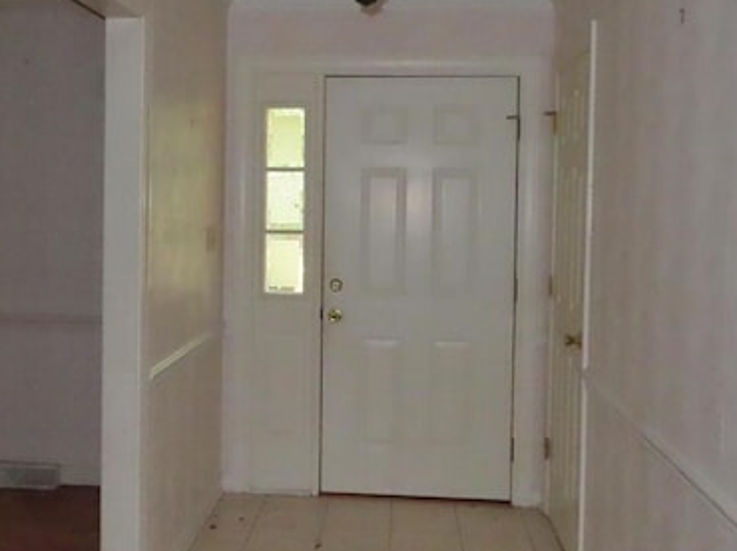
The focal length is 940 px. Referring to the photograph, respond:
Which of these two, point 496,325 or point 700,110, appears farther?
point 496,325

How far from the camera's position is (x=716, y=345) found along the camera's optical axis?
1995mm

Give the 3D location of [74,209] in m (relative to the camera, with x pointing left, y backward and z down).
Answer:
(1.41, -4.42, -0.31)

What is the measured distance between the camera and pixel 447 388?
4360 millimetres

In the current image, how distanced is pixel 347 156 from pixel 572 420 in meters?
1.52

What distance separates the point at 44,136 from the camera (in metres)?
4.38

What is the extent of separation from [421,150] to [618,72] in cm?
144

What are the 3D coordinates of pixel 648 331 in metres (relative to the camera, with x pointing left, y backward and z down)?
(-0.73, -2.53, 0.14)

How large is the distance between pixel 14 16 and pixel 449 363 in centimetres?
262

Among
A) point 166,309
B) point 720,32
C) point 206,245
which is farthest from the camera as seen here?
point 206,245

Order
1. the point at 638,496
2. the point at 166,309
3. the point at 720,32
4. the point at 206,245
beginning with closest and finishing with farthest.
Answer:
the point at 720,32, the point at 638,496, the point at 166,309, the point at 206,245

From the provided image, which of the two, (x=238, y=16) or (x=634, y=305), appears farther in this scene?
(x=238, y=16)

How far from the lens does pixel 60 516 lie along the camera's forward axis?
405 centimetres

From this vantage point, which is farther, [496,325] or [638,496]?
[496,325]

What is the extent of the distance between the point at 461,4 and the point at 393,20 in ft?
1.01

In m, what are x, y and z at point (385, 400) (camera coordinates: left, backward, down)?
(-0.07, -4.38, 0.58)

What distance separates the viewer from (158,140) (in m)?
3.08

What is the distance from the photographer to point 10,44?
4.36 m

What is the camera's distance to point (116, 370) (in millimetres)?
2909

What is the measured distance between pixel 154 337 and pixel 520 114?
202cm

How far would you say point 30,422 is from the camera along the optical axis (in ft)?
14.8

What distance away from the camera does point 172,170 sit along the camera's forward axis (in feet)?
10.8

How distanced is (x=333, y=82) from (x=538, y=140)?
959 millimetres
